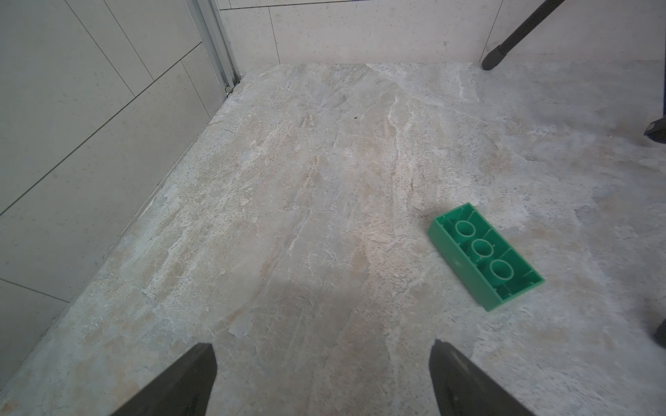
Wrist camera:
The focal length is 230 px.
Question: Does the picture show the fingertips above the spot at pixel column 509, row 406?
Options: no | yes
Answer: yes

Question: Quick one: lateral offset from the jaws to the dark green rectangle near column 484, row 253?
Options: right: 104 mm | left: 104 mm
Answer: right: 104 mm

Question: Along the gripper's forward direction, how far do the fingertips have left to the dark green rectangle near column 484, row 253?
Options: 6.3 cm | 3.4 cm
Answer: 6.3 cm

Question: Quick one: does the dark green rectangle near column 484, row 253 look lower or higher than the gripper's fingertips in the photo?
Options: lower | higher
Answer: higher

